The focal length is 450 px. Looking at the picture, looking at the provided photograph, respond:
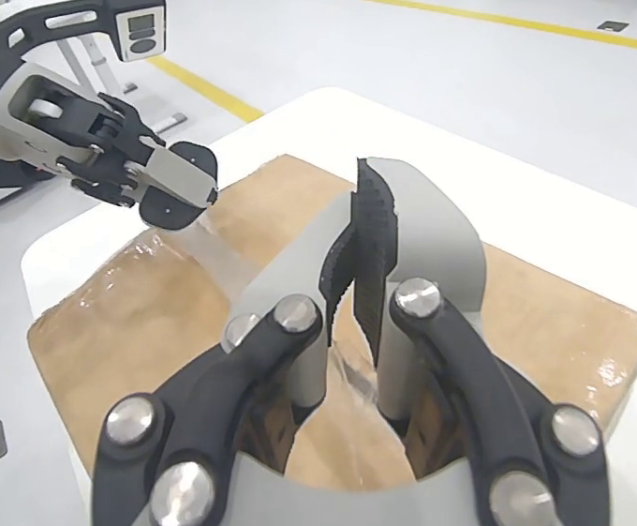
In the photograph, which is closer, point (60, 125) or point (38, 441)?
point (60, 125)

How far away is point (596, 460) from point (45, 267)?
2.390 feet

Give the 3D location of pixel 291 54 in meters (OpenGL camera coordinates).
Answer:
(-0.172, 1.157, -2.418)

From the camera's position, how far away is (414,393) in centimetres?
8.7

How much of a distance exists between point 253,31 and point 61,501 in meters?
2.655

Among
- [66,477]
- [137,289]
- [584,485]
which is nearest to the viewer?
[584,485]

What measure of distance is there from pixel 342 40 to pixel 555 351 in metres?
2.530

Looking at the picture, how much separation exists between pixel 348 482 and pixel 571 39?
2313 millimetres

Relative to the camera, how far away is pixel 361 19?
256.1 cm

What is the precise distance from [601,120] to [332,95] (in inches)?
47.48

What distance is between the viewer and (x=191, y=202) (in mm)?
276

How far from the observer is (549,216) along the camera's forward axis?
0.490 m

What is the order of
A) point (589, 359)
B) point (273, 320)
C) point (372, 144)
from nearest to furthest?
point (273, 320), point (589, 359), point (372, 144)

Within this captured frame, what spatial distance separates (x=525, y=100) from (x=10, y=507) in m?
1.974

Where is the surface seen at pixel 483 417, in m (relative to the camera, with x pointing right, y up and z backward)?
(0.024, -0.023, -0.068)

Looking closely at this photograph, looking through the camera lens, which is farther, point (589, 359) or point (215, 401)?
point (589, 359)

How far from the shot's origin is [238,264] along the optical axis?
0.312 m

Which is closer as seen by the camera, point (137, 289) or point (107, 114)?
point (107, 114)

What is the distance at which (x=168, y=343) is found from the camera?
287mm

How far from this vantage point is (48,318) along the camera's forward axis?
336mm

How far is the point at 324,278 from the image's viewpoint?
0.325 ft

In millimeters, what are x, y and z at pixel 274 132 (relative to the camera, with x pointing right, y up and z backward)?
(-82, 221, -763)

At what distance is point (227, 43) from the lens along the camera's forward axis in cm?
274.4
